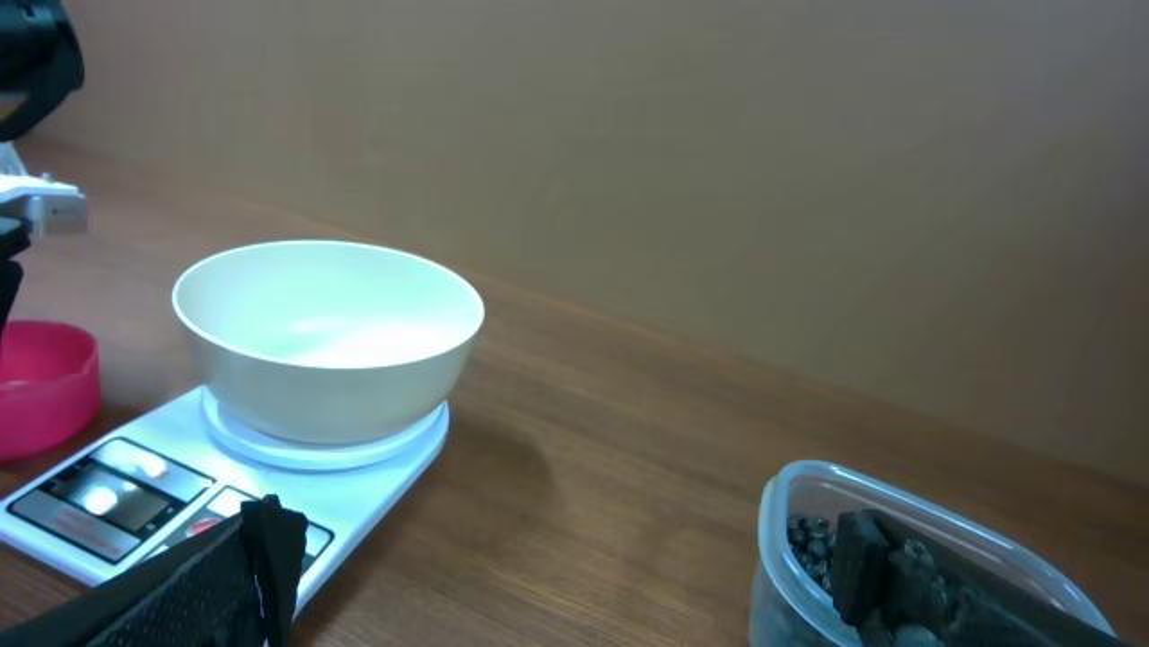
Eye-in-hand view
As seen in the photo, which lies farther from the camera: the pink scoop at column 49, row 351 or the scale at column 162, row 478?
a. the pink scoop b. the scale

a.

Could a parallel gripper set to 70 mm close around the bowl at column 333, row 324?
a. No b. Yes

a.

